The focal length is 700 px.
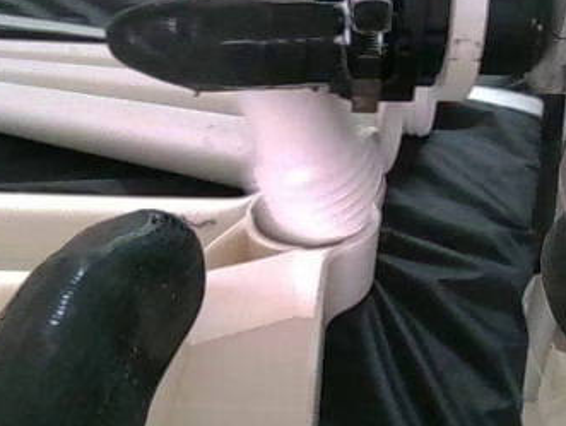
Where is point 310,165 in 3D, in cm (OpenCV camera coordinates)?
(1.0, -1.7, 25.3)

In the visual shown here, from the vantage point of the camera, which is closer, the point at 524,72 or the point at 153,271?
the point at 153,271

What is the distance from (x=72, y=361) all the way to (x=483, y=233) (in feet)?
0.920

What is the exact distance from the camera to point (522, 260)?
0.305 metres

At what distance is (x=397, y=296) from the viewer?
290 mm

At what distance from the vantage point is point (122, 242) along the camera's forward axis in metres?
0.084

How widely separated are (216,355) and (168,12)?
106 millimetres

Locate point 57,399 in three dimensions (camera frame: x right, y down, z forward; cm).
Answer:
(-2.0, 1.6, 6.2)

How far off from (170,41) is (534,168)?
0.815ft

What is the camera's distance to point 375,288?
29.3 cm

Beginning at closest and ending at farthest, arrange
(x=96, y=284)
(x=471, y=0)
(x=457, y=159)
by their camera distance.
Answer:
(x=96, y=284) < (x=471, y=0) < (x=457, y=159)

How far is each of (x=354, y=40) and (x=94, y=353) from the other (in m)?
0.157

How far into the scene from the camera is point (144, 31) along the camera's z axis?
0.205 metres

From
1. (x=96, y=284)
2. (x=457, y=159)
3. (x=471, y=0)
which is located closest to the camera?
(x=96, y=284)

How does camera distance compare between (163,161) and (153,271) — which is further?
(163,161)

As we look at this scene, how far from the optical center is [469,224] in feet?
1.076

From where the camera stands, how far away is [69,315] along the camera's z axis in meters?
0.070

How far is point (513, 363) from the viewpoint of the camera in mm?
259

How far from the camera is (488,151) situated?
15.49 inches

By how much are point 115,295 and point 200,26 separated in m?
0.142

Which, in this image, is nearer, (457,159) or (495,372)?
(495,372)

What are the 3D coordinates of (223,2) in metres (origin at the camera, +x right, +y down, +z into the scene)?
(-0.017, -0.062, 0.205)
